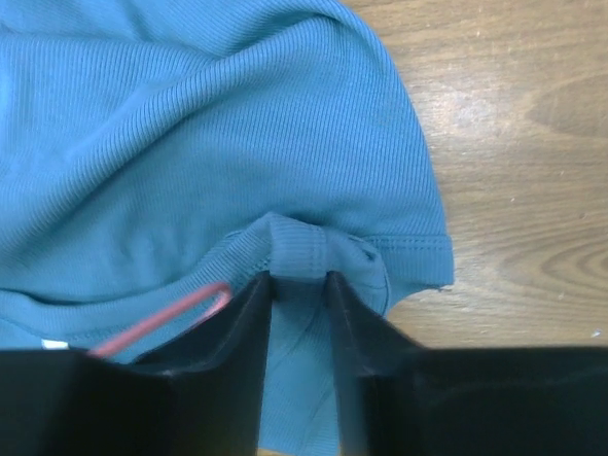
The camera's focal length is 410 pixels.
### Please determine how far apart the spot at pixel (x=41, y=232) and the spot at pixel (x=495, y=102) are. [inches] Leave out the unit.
7.6

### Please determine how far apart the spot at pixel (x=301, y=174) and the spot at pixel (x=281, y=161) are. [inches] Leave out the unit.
0.4

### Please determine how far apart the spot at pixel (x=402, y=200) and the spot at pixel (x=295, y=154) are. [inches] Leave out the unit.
1.8

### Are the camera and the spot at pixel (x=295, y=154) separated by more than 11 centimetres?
yes

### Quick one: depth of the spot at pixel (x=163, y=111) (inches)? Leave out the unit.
5.5

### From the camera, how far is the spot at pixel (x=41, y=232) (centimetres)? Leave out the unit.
16.0

